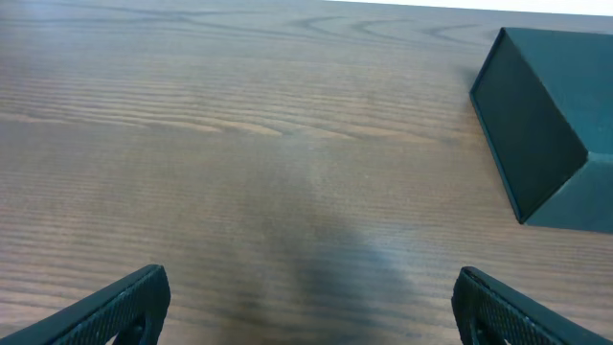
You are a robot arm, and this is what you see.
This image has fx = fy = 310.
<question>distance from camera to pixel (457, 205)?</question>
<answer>Approximately 265 mm.</answer>
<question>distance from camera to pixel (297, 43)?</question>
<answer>Approximately 436 mm.</answer>
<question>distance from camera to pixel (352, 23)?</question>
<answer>Approximately 484 mm.</answer>
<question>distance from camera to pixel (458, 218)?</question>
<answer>Approximately 257 mm.</answer>
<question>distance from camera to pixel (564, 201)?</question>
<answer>Approximately 227 mm.</answer>
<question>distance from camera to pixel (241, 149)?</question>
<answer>Approximately 300 mm.</answer>
